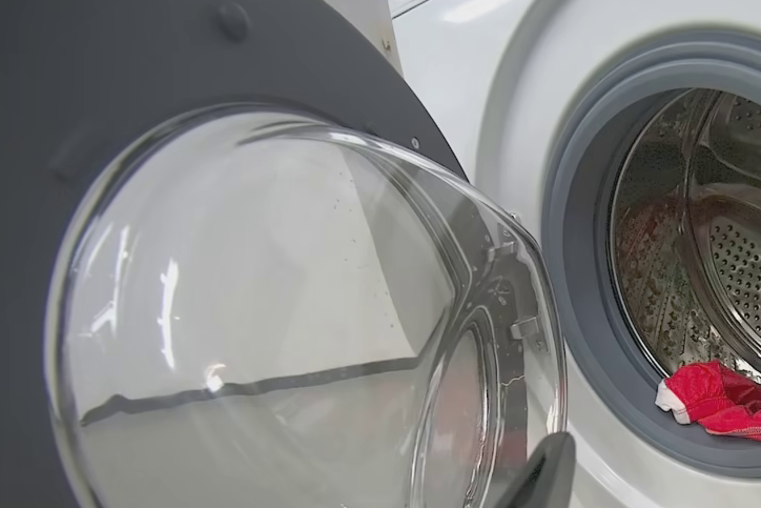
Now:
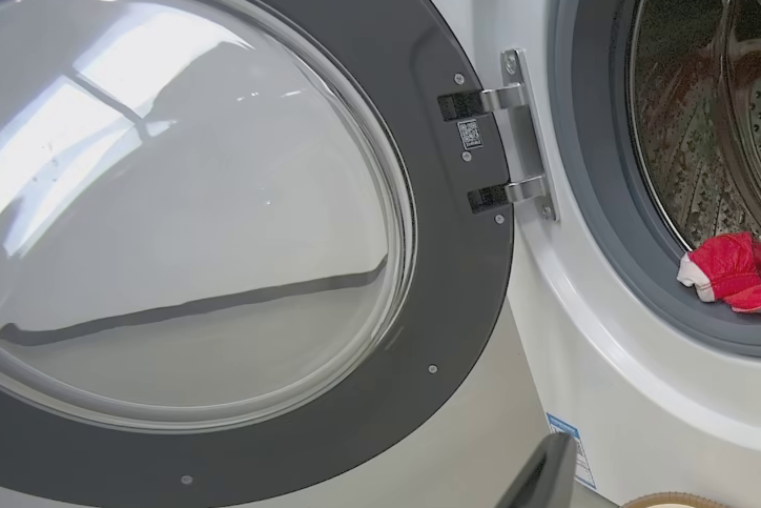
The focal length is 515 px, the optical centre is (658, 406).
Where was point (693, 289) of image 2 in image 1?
[670, 413]
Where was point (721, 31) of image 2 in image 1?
[684, 178]
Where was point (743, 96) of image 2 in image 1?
[704, 231]
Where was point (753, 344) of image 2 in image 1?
[727, 465]
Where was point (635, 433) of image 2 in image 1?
out of view
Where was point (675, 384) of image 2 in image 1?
[656, 497]
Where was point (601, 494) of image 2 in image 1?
out of view
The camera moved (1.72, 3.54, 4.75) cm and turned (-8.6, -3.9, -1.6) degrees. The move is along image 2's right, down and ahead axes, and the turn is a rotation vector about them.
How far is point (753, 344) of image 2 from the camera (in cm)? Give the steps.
Match in image 1: (727, 465)
Lens distortion: small
With the camera's turn undone = (727, 465) rotated by (8.6, 3.9, 1.6) degrees = (762, 390)
Disparity in y = 390 - 344 = 46 px
Pixels from centre = 390 - 406 = -16 px
Depth = (focal length × move down - pixels from centre × move ahead) / disparity = (515 × 3.54 - (-16) × 4.75) / 46 = (1823.1 - (-76)) / 46 = 1899.1 / 46 = 41.3 cm
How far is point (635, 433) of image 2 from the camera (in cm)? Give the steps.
Match in image 1: out of view, so can't triangulate
Depth by eye ≈ 56.3 cm
